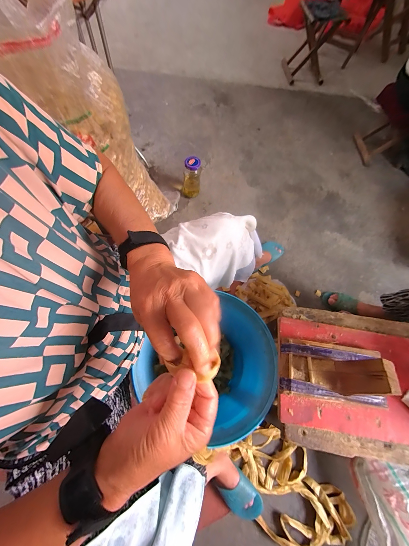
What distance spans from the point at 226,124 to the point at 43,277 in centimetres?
149.3

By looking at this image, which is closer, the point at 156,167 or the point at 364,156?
the point at 156,167

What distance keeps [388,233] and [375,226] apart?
0.06 m

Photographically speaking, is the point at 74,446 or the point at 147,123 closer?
the point at 74,446

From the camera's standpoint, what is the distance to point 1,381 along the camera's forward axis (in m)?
0.18

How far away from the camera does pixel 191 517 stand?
0.36 m

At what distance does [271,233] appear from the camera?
3.299ft

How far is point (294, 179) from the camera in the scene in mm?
1146

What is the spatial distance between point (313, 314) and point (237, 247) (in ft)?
0.70

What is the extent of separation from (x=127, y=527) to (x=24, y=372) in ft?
0.97

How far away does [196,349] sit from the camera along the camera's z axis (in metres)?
0.16

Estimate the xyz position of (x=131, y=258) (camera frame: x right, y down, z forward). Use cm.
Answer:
(-9.2, -1.6, 24.7)

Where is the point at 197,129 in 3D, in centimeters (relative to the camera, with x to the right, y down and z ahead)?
(-5.4, -90.9, 137.3)

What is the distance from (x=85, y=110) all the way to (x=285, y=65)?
200.2 cm

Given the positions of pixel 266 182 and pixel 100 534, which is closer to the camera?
pixel 100 534

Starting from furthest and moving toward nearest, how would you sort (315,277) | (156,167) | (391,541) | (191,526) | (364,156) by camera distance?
(364,156) → (156,167) → (315,277) → (391,541) → (191,526)

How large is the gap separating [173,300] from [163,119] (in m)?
1.61

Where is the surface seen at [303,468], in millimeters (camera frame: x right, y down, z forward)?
(307, 613, 615)

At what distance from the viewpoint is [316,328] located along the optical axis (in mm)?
376

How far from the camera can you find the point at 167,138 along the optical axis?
1.29 meters

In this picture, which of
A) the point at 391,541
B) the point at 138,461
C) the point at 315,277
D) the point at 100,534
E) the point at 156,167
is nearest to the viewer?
the point at 138,461

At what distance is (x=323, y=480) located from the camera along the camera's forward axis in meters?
0.61

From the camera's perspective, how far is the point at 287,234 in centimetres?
100.2
